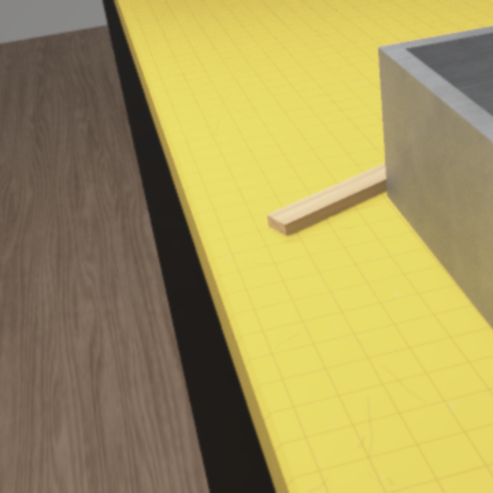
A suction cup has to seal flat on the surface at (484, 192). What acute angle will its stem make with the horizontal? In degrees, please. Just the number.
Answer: 0
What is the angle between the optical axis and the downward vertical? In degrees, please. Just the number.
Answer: 61
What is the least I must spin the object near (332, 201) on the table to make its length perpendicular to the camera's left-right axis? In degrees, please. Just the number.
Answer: 60
